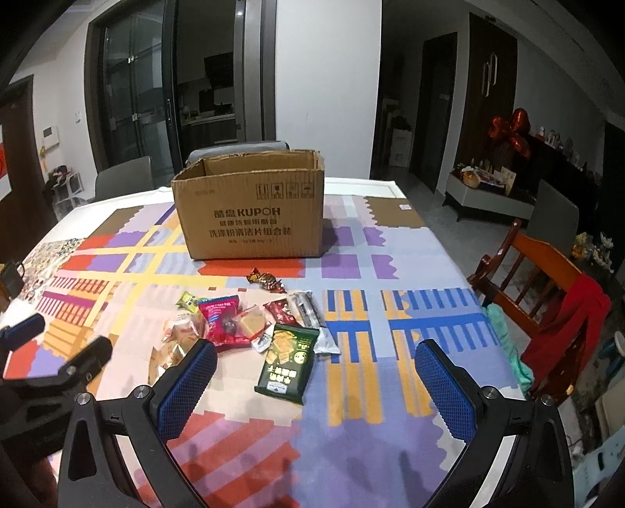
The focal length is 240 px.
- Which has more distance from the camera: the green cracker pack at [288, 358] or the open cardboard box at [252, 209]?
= open cardboard box
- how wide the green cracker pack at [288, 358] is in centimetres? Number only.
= 5.3
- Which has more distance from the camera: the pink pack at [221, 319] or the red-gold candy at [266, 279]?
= red-gold candy
